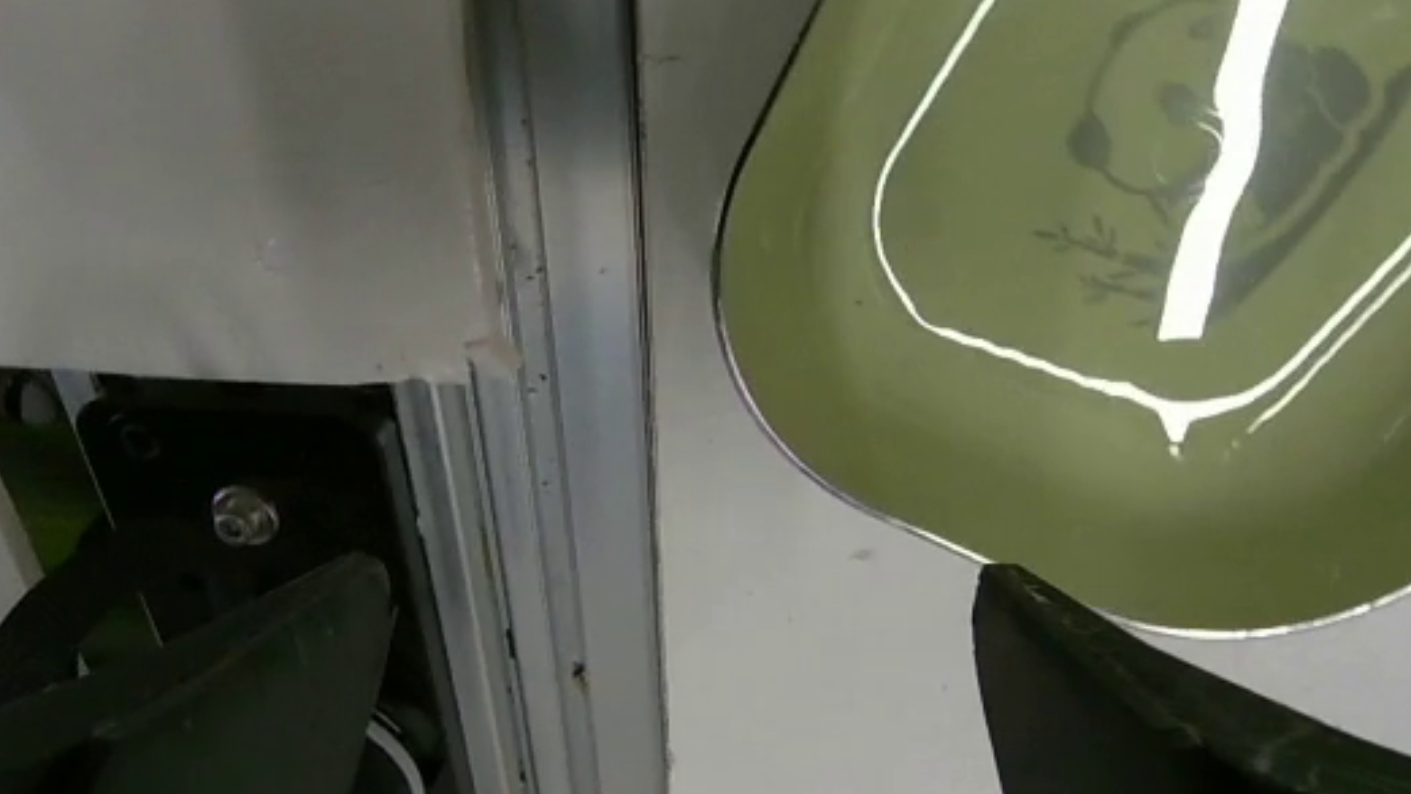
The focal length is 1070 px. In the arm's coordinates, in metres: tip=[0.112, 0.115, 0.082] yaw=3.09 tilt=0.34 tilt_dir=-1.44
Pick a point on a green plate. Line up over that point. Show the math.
Green plate: pixel (1157, 266)
Going straight down, the gripper lands at: (714, 353)
Error right in the picture ≈ 0.082 m
Error up in the picture ≈ 0.022 m
Picture right, in the arm's axes = (cos(yaw), sin(yaw)) = (cos(3.09), sin(3.09)) = (-0.999, 0.052)
Picture up, in the arm's axes = (-sin(yaw), cos(yaw)) = (-0.052, -0.999)
Move = error right × picture right + error up × picture up = 0.082 × (-0.999, 0.052) + 0.022 × (-0.052, -0.999) = (-0.083, -0.018) m
Target = tip + move = (0.112, 0.115) + (-0.083, -0.018) = (0.029, 0.097) m
Length of the move = √((-0.083)² + (-0.018)²) = 0.085 m
Already lined up (within 0.02 m)? 0.085 ≥ 0.02, so no
